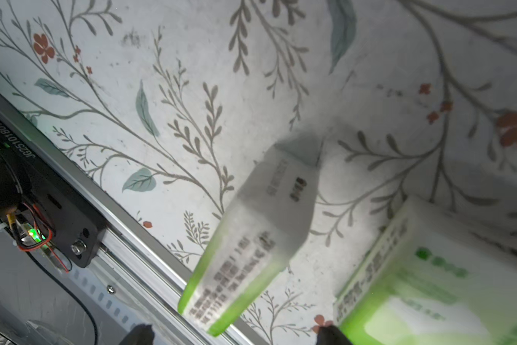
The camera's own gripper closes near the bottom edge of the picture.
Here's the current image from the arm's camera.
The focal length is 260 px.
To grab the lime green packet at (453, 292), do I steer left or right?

right

